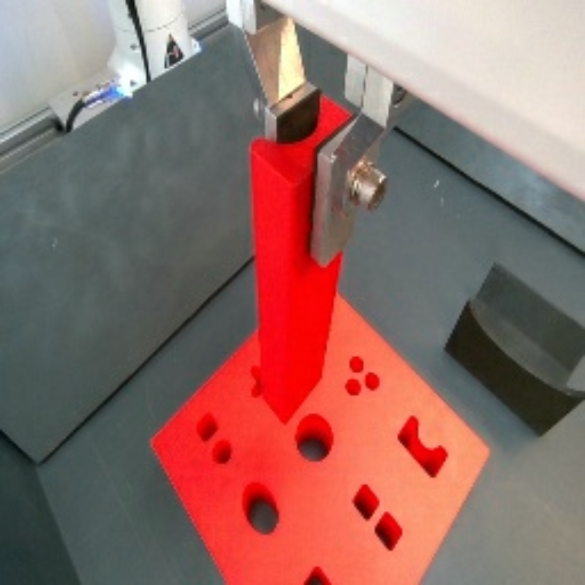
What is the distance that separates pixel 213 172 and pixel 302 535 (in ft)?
1.06

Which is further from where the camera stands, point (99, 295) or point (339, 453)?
point (99, 295)

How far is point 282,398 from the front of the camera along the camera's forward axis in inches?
8.57

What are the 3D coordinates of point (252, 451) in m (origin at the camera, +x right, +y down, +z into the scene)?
(-0.031, 0.110, 0.335)

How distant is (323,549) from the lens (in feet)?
0.97

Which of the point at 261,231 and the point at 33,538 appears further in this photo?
the point at 33,538

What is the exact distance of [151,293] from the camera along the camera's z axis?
42.2cm

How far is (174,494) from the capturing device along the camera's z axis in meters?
0.37

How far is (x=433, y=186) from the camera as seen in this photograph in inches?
22.16

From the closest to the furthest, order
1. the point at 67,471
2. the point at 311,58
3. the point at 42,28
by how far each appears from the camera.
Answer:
the point at 67,471
the point at 311,58
the point at 42,28

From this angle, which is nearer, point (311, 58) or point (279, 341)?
point (279, 341)

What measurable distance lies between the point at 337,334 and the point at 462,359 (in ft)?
0.52

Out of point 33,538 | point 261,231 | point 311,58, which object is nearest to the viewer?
point 261,231

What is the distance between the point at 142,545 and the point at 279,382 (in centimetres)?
24.2

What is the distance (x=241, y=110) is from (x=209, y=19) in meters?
0.51

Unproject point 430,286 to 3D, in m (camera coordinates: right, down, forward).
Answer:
(0.193, -0.008, 0.475)

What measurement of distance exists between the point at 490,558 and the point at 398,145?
0.47 m

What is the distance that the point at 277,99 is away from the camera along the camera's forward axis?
0.12 m

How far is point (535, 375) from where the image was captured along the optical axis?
0.35 meters

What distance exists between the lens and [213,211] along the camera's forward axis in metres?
0.46

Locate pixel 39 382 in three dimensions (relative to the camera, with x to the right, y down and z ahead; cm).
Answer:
(-24.9, 6.7, 35.9)

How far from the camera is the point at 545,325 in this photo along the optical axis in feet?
1.36

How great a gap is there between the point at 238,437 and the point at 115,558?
15.0 centimetres
